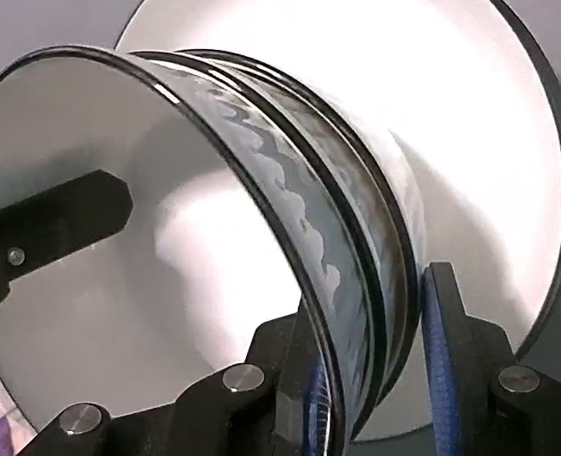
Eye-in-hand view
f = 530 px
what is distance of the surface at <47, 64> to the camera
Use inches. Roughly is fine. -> 4
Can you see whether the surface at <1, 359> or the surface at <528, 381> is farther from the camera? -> surface at <1, 359>
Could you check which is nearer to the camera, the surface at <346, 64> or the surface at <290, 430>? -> surface at <290, 430>
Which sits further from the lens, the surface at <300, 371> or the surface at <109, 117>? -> surface at <109, 117>
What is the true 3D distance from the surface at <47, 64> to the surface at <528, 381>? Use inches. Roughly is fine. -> 4
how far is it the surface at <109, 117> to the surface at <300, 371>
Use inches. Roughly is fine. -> 3
